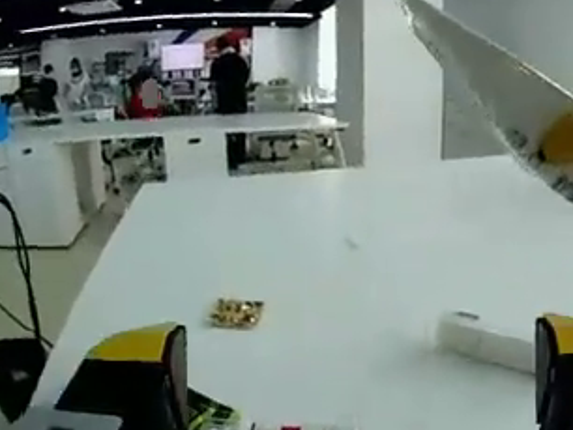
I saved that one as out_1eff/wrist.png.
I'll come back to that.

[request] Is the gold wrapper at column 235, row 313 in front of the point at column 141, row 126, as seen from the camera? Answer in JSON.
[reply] {"value": true}
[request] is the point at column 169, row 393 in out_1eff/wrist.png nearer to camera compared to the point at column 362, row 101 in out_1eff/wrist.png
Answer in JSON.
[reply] {"value": true}
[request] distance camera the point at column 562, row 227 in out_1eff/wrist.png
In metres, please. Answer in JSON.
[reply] {"value_m": 0.65}
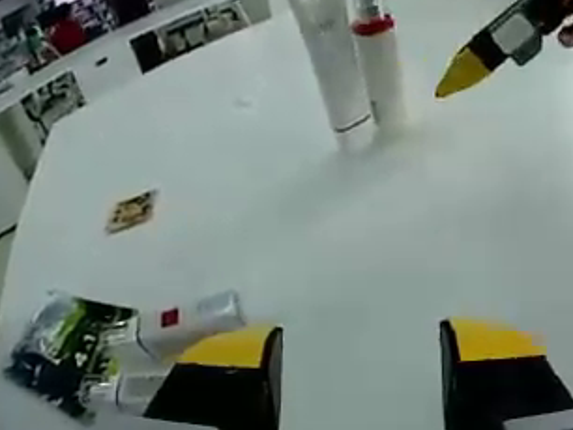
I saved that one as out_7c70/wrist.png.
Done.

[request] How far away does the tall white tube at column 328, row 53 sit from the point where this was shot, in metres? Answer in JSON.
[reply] {"value_m": 0.35}
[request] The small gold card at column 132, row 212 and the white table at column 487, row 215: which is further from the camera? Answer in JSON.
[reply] {"value": "small gold card"}
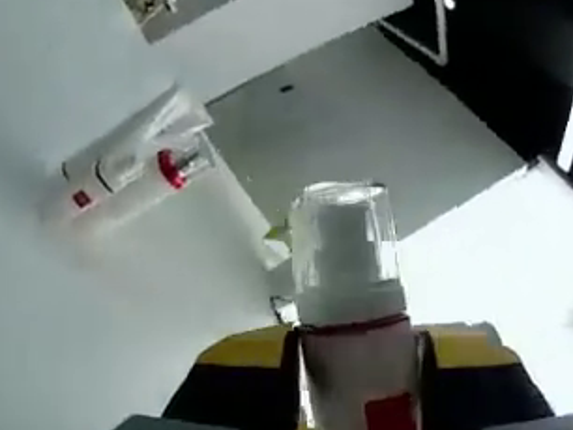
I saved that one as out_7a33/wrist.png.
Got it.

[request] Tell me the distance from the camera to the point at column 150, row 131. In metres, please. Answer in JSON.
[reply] {"value_m": 0.34}
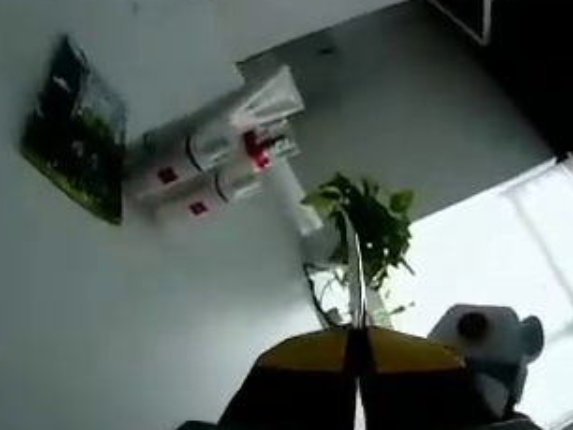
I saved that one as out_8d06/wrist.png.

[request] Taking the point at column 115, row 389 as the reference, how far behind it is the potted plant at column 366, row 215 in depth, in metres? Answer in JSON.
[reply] {"value_m": 0.93}
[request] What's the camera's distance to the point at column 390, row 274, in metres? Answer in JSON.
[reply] {"value_m": 1.17}
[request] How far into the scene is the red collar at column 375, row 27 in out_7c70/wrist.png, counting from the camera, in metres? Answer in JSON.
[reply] {"value_m": 0.35}
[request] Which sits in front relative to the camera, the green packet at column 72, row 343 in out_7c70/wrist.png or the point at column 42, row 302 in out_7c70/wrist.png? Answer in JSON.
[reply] {"value": "green packet at column 72, row 343 in out_7c70/wrist.png"}
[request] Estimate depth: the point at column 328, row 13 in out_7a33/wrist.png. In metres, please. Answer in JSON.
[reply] {"value_m": 2.67}
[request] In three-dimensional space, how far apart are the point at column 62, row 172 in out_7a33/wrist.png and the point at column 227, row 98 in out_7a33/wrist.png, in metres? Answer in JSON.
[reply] {"value_m": 3.50}
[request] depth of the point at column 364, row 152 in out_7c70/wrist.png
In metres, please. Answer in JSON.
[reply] {"value_m": 0.41}
